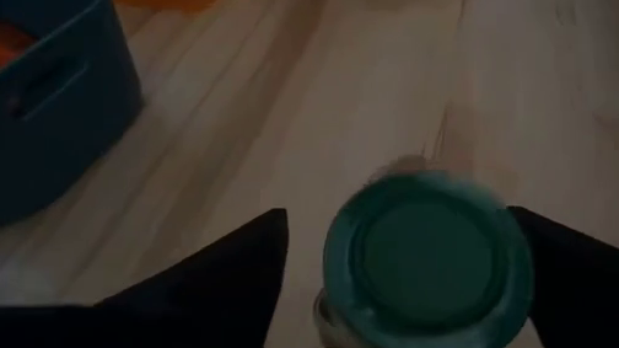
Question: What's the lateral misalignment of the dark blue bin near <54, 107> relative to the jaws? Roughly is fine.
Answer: I'd say 17 cm to the left.

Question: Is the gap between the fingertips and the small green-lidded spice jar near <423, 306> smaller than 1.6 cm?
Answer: No.

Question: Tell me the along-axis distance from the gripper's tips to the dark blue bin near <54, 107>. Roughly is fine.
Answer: About 10 cm.

